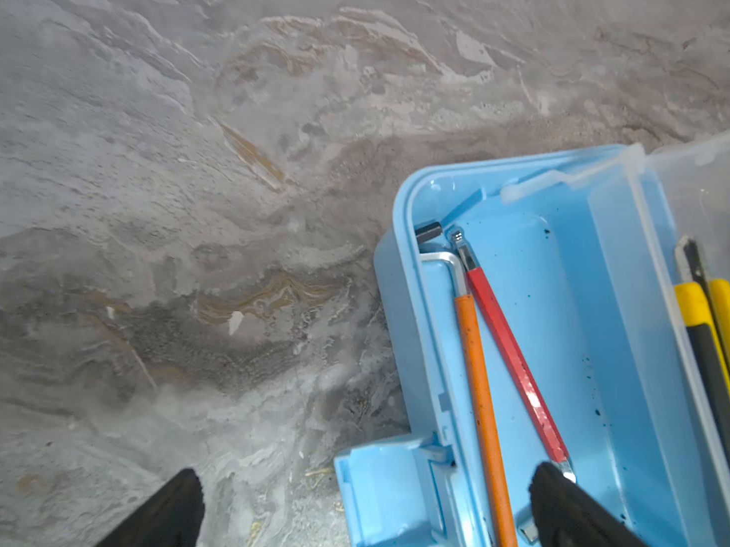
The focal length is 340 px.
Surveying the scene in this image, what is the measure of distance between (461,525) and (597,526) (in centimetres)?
7.6

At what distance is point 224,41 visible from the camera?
22.1 centimetres

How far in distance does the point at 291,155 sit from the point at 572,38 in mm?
263

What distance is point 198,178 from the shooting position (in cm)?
20.1

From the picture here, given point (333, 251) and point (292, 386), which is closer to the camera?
point (292, 386)

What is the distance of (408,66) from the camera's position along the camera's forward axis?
251 mm

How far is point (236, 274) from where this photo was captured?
0.195m

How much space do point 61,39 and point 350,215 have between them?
7.37 inches

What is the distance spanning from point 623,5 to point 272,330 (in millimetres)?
406

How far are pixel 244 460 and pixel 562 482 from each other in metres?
0.157

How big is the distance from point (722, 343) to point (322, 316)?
0.201 meters

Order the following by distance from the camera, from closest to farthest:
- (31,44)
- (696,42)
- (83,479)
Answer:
1. (83,479)
2. (31,44)
3. (696,42)

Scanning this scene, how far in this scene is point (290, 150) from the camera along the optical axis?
217mm

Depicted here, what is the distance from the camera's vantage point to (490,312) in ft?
0.712

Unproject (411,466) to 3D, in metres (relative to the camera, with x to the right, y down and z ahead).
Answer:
(0.022, 0.087, 0.156)

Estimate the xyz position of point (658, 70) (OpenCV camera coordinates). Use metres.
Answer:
(0.265, -0.171, 0.313)

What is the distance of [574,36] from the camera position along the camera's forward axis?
296mm

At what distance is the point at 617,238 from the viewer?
0.155 m

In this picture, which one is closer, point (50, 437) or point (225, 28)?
point (50, 437)

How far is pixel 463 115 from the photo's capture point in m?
0.254

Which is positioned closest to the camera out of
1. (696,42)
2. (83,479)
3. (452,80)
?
(83,479)

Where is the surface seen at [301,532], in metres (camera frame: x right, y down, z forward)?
(-0.035, 0.133, 0.176)
